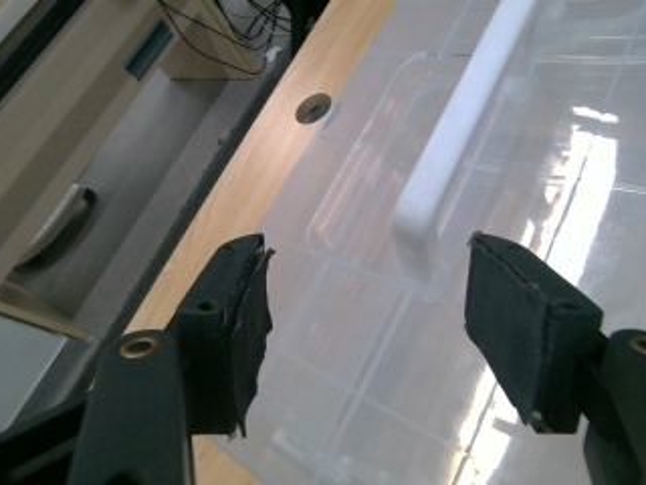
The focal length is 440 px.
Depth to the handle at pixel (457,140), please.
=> around 141 mm
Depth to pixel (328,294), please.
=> around 406 mm
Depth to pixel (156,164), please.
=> around 1767 mm
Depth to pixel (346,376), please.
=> around 360 mm
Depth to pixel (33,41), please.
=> around 883 mm
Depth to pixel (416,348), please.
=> around 344 mm
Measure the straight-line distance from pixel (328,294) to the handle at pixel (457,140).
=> around 279 mm
